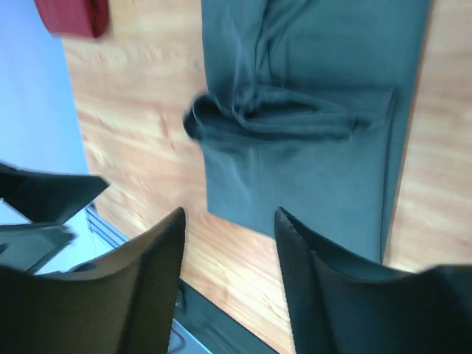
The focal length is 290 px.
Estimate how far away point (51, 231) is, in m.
0.17
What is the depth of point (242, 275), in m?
0.40
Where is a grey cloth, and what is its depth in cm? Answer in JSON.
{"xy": [299, 122], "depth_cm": 23.5}
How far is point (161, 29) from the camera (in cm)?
36.1
